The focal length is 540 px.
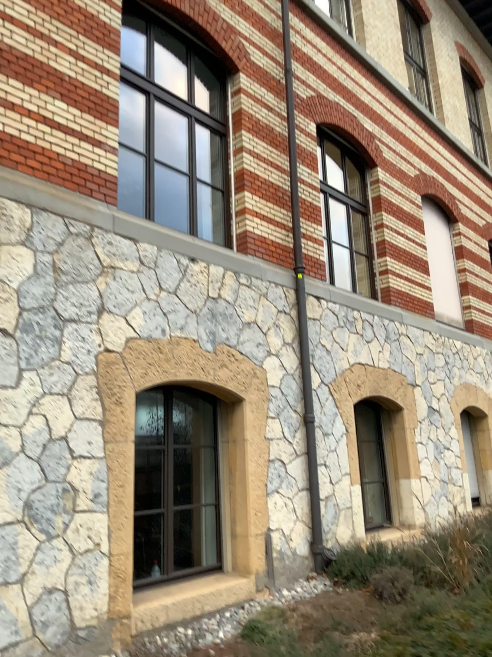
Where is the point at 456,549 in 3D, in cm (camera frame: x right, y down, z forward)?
(172, 185, 441)

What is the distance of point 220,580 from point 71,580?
1.60 metres

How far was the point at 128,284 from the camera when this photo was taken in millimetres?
4707

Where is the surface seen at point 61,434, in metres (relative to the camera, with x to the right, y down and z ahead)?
(-1.33, 0.81, 3.94)

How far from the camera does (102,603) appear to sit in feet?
12.8

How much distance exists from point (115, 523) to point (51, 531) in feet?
1.66

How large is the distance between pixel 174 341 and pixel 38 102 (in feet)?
7.50

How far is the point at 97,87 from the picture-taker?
4977 mm

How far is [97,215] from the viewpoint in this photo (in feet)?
15.0

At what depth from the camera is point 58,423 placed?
3.93m

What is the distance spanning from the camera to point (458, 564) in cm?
436

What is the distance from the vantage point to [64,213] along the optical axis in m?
4.34

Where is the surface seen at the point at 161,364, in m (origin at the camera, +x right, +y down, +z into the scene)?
(-0.73, 0.38, 4.75)

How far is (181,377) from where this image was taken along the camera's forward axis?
484 cm

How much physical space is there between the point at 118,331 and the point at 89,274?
51 centimetres

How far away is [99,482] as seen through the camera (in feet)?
13.4

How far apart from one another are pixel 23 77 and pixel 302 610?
15.8 feet

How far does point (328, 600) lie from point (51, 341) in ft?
10.3
